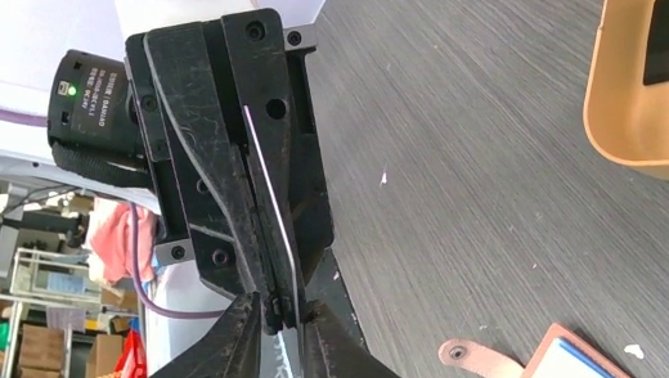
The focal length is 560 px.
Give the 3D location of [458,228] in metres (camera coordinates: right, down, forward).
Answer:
(0.096, 0.031, 0.440)

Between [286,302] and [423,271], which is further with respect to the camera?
[423,271]

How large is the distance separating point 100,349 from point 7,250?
11.113 ft

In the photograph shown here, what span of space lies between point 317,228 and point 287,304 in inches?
2.83

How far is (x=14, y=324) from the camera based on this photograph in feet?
13.491

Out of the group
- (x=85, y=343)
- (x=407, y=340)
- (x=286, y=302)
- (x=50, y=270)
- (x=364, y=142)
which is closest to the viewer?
(x=286, y=302)

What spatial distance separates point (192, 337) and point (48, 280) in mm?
4335

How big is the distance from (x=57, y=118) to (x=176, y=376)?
0.763 ft

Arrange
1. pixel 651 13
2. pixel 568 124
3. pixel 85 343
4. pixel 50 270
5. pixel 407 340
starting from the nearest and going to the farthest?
1. pixel 651 13
2. pixel 568 124
3. pixel 407 340
4. pixel 85 343
5. pixel 50 270

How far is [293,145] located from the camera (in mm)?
225

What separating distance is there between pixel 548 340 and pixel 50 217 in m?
1.494

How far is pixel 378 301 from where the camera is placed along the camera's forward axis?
499 millimetres

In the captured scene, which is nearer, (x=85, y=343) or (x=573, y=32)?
(x=573, y=32)

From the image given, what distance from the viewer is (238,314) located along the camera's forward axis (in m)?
0.122

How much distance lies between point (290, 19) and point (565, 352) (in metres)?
0.672

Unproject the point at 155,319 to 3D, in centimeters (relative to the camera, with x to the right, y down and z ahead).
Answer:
(-35.9, 26.1, 107.2)

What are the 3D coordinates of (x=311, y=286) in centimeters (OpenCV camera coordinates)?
(-2.5, 10.6, 60.1)

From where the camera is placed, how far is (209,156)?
0.633 ft

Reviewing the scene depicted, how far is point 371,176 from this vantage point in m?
0.562

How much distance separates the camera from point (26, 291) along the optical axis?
14.586 ft

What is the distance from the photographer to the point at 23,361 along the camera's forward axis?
12.684 feet

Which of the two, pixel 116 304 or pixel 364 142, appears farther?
pixel 116 304

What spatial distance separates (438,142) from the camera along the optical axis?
0.488 meters
